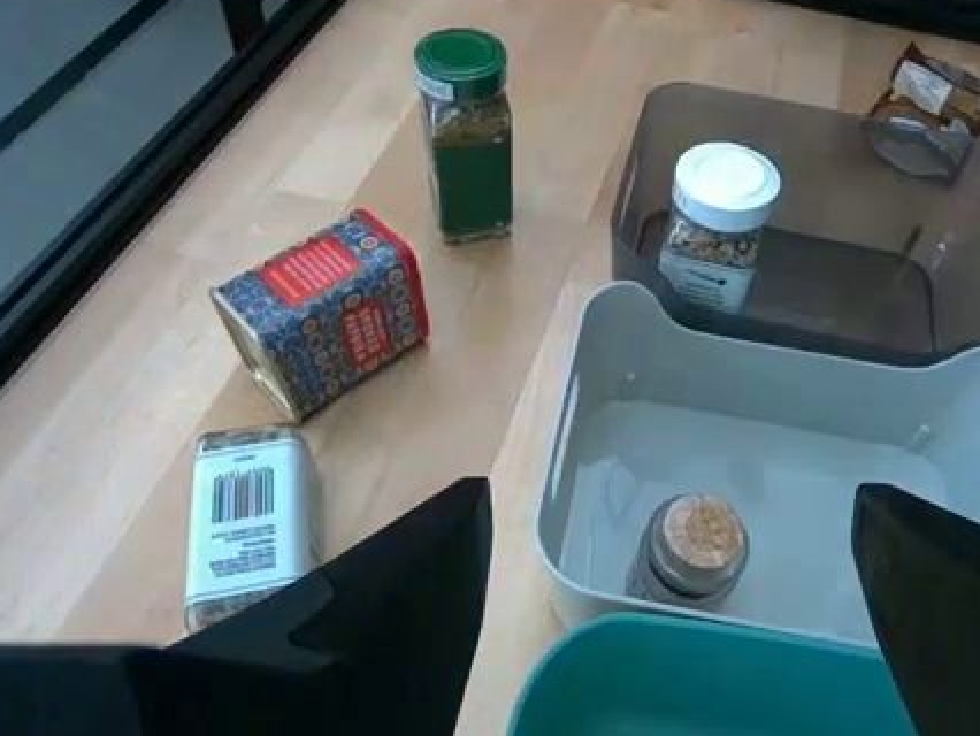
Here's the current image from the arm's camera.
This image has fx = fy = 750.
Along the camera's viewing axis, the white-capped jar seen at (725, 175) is 31 centimetres out.
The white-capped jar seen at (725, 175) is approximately 4 centimetres in width.
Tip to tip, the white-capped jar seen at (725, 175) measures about 7 centimetres.
